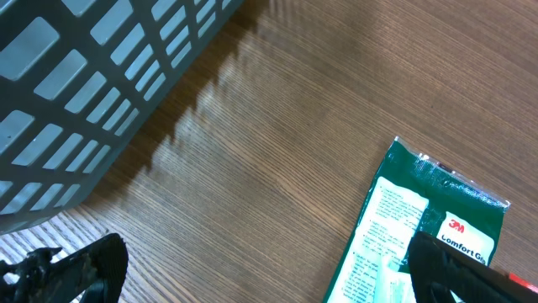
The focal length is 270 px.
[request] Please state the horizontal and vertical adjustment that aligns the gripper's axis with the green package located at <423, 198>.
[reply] 150 mm to the right, 85 mm down.
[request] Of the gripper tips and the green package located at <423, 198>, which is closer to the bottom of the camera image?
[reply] The gripper tips.
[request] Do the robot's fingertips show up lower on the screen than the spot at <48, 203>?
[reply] Yes.
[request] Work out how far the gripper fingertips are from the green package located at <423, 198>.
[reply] Approximately 227 mm.
